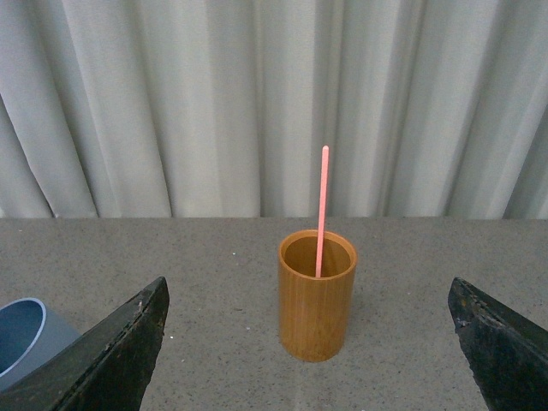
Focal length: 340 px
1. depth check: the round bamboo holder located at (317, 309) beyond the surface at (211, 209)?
No.
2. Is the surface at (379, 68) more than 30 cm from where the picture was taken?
Yes.
